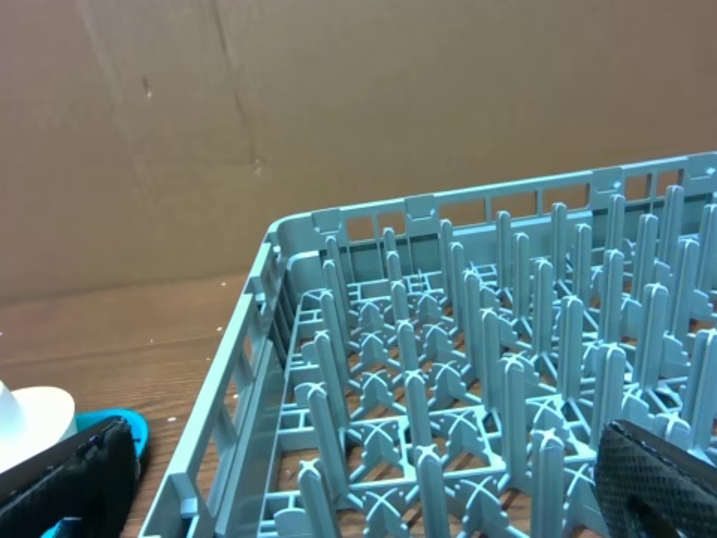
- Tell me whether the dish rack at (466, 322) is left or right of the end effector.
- Right
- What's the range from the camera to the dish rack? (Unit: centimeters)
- Approximately 37.4 cm
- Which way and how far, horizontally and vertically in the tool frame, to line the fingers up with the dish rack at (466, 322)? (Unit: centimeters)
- Right: 7.7 cm / down: 12.3 cm
